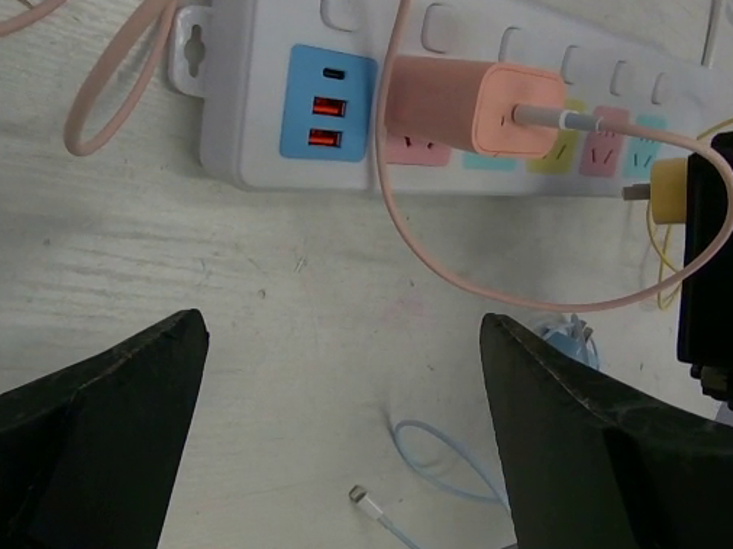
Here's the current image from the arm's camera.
After trading the spots of the pink plug and the white power strip, which way would the pink plug have moved in the picture, right or left?
A: left
B: right
Answer:
A
Starting at the white power strip and applying the offset to the pink plug twice, on which side of the pink plug do you land, right or left?
A: left
B: right
Answer:
B
